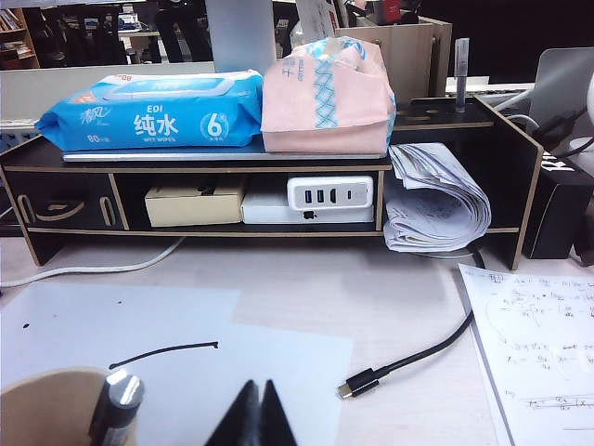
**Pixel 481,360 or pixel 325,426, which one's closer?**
pixel 325,426

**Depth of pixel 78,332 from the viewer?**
351 mm

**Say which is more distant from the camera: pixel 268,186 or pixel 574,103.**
pixel 574,103

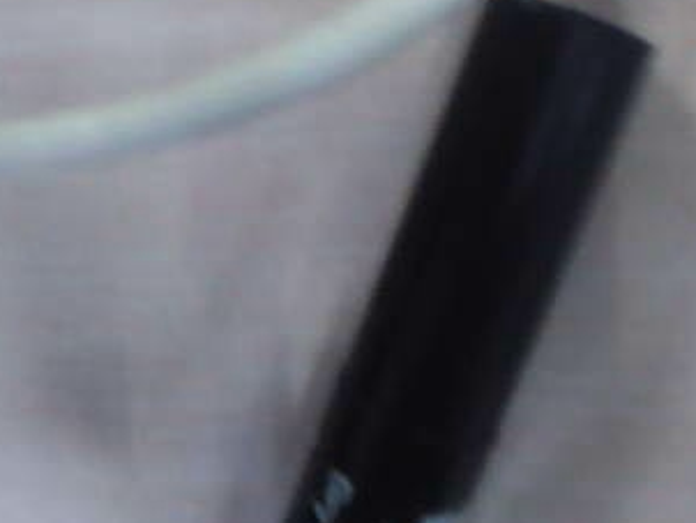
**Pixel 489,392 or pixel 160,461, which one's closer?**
pixel 489,392

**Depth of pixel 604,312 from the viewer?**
97 mm

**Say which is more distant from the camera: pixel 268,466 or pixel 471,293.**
pixel 268,466

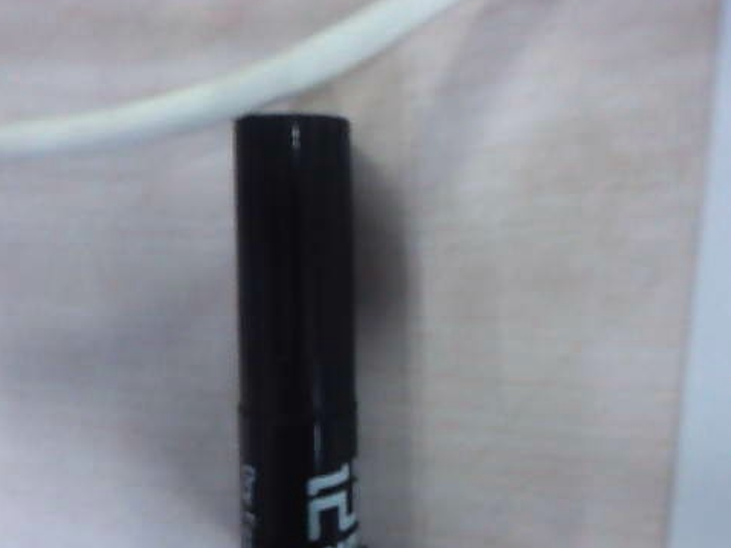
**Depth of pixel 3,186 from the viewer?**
115 mm

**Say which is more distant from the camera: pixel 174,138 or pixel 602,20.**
pixel 174,138

